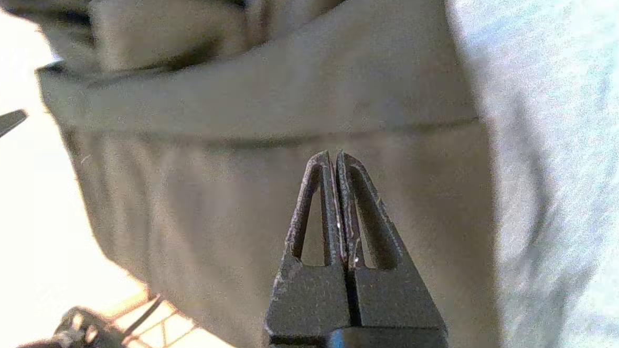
1. Which one is farther, camera-wise: the spot at pixel <358, 4> or the garment at <281, 111>?
The garment at <281, 111>.
2. Would you say the spot at pixel <518, 280> lies more than 13 centimeters from where the camera is?
yes
3. I need to know if the spot at pixel <616, 32> is closer than 8.9 centimeters to the camera.
no
4. How much distance separates the camera from the spot at pixel <377, 56> in centimetres?
The camera is 13.7 centimeters from the spot at pixel <377, 56>.
5. What's the camera's distance to the spot at pixel <161, 20> in centimetres?
It's roughly 20.4 centimeters from the lens.
6. What is the direct line distance between the garment at <281, 111> and the spot at pixel <313, 129> in centimetres?
Roughly 1.9 centimeters in a straight line.
7. please estimate depth for the spot at pixel <385, 193>
Report lengths in centimetres.
15.0 centimeters, roughly.
8. depth from camera for the spot at pixel <313, 129>
Report lengths in centimetres.
Close to 16.3 centimeters.
